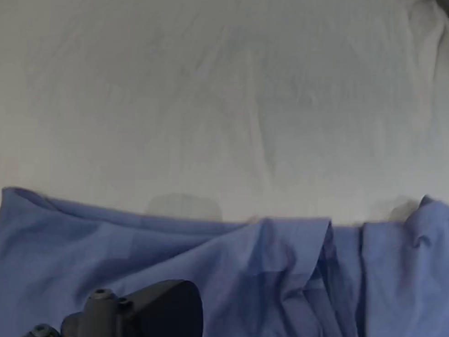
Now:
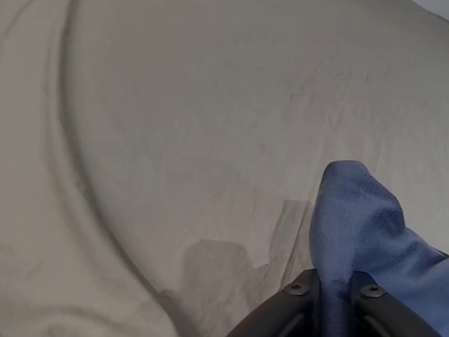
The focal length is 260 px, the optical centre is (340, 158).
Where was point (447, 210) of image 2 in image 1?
[157, 98]
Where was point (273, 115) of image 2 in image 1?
out of view
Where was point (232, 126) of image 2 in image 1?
out of view
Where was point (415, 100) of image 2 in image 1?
out of view
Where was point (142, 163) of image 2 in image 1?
out of view
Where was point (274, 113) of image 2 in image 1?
out of view
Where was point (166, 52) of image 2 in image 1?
out of view
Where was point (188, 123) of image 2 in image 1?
out of view
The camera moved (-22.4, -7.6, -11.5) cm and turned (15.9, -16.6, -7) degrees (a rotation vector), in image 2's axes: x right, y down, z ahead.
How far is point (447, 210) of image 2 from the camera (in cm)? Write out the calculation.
Match in image 1: (157, 98)
Lens distortion: too large to triangulate
Depth ~ 32.1 cm
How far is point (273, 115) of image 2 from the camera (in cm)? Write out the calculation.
Match in image 1: out of view, so can't triangulate
Depth ~ 29.4 cm
